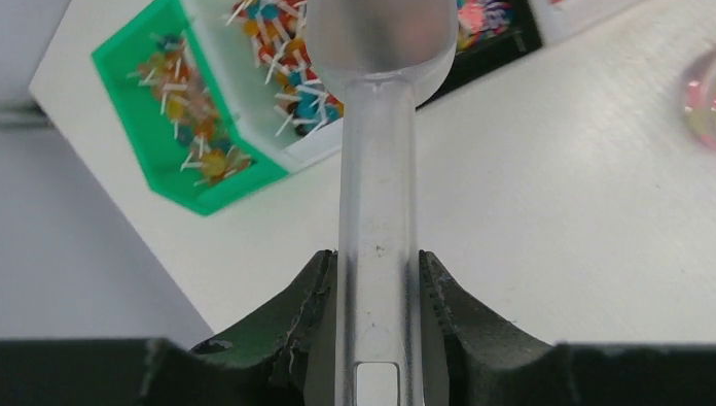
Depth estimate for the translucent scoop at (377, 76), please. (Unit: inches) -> 5.8 in
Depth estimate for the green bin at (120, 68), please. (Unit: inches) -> 17.5 in
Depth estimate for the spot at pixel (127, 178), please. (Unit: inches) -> 22.5 in
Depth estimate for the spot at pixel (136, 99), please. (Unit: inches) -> 17.9 in
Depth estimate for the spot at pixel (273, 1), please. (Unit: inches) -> 15.9 in
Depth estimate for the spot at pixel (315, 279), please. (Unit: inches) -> 4.4 in
